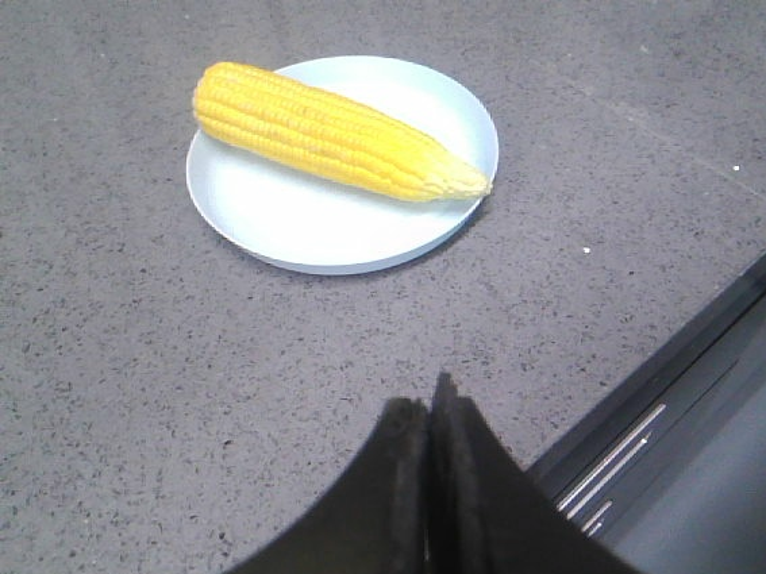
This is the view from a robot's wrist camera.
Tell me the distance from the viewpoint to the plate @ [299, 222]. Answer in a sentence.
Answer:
In this image, the depth of the plate @ [299, 222] is roughly 0.379 m.
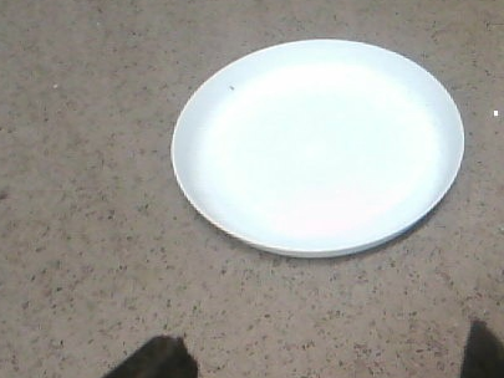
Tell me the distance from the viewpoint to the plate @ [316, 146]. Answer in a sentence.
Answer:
In this image, the depth of the plate @ [316, 146] is roughly 0.399 m.
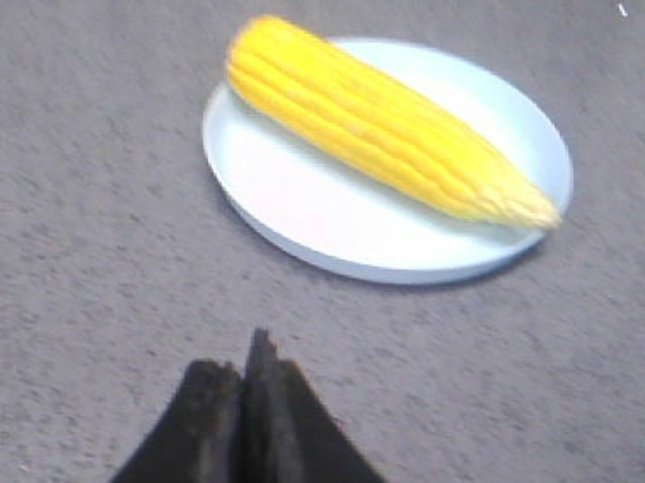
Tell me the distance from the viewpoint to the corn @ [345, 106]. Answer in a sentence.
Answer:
In this image, the depth of the corn @ [345, 106] is roughly 0.401 m.
